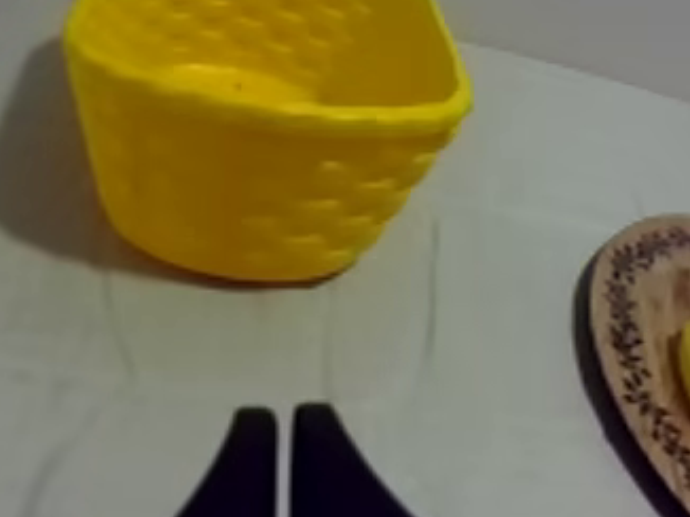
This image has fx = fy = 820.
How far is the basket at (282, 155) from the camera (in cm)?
36.0
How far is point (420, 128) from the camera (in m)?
0.343
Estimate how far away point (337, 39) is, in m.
0.533
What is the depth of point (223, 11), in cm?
52.9
